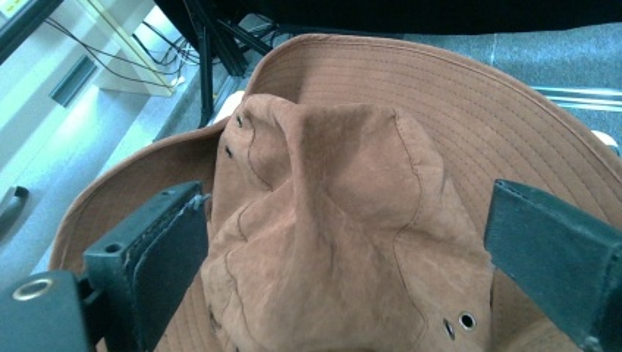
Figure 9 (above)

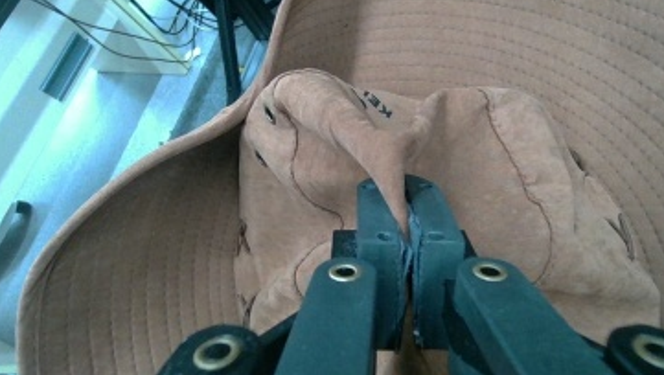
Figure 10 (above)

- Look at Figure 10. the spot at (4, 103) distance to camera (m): 1.171
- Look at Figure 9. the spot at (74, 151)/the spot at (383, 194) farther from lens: spot at (74, 151)
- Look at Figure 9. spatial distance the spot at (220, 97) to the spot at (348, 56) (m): 1.353
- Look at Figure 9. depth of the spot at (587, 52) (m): 1.146
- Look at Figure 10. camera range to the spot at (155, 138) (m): 1.598
